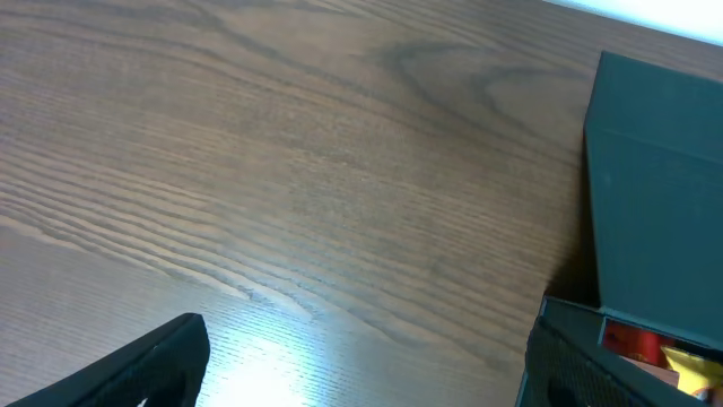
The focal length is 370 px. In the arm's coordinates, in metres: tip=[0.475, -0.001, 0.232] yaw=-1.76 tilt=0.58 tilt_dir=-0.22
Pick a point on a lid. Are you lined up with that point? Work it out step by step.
Lid: pixel (653, 122)
Going straight down, the gripper lands at: (357, 273)
Gap right in the picture ~ 0.280 m
Gap up in the picture ~ 0.143 m
Picture right, in the arm's axes = (cos(yaw), sin(yaw)) = (cos(-1.76), sin(-1.76)) = (-0.188, -0.982)
Picture up, in the arm's axes = (-sin(yaw), cos(yaw)) = (0.982, -0.188)
Move = gap right * picture right + gap up * picture up = 0.280 * (-0.188, -0.982) + 0.143 * (0.982, -0.188) = (0.088, -0.302) m
Goal = tip + move = (0.475, -0.001) + (0.088, -0.302) = (0.563, -0.303) m
Distance to move = sqrt(0.088**2 + (-0.302)**2) = 0.315 m
Lined up (within 0.02 m)? 0.315 >= 0.02, so no
